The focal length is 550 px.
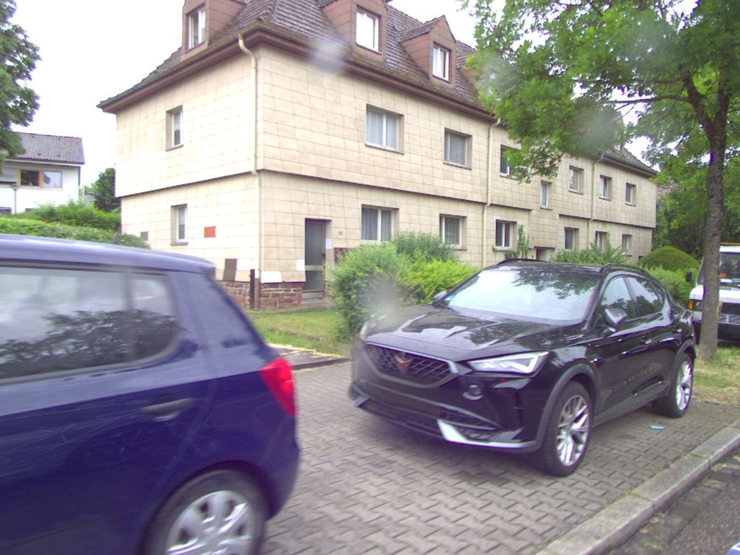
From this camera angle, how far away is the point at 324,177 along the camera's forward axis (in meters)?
14.0

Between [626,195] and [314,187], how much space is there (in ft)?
72.0

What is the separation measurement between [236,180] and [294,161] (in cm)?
153

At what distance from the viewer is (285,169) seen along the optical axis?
1280 cm

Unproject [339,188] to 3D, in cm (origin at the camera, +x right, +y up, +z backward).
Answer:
(-83, 225, -1440)

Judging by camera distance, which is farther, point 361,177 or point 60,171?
point 60,171

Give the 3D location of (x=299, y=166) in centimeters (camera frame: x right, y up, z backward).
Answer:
(-170, 258, -1313)

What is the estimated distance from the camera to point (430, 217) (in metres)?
17.4

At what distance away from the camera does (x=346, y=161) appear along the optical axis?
1437 cm

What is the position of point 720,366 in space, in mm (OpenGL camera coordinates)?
(5231, -1283, -8868)

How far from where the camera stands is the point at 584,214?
26258mm

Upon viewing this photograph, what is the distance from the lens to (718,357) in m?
9.18

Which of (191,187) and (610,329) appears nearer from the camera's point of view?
(610,329)

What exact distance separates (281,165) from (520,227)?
12.0 m

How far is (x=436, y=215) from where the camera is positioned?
1768 cm

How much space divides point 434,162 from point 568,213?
1034 cm

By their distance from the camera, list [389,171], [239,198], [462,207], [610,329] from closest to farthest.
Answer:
1. [610,329]
2. [239,198]
3. [389,171]
4. [462,207]

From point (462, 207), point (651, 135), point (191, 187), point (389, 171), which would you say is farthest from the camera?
point (462, 207)

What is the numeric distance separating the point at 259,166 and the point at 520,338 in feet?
31.6

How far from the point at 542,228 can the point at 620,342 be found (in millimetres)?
19061

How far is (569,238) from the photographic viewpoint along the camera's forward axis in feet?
84.4

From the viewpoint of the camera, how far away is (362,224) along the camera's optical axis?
1573 cm

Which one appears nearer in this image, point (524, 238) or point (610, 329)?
point (610, 329)
